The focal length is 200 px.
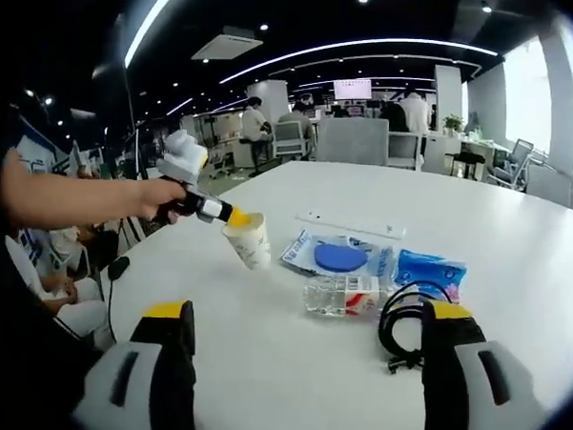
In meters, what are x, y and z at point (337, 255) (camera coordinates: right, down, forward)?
(0.104, 0.084, 0.395)

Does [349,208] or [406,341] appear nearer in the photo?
[406,341]

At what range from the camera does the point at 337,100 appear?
2.868 metres

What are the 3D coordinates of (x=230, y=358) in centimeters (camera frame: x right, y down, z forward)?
(-9.1, 21.6, 24.3)

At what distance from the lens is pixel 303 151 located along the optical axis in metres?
2.888

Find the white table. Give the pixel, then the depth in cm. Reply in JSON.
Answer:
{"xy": [267, 363], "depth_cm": 23.2}

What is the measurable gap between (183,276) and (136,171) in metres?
0.521

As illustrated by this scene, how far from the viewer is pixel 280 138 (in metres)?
2.915

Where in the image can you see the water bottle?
(344, 295)

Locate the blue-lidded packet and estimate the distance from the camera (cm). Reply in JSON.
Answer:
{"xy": [336, 256], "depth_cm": 39.4}

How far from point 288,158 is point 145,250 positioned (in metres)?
2.798

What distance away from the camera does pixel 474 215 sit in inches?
17.29

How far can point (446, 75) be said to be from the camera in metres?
2.906

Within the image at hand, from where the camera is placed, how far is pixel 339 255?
0.394 meters

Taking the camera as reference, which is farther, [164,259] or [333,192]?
[333,192]

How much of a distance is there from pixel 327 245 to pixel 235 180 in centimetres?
364.4

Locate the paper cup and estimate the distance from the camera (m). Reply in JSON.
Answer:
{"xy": [249, 241], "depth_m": 0.315}

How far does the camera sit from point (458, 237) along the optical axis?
378mm

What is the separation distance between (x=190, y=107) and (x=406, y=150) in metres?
6.144

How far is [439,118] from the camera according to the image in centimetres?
353.5

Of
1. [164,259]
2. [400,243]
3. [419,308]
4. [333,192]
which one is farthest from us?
[333,192]
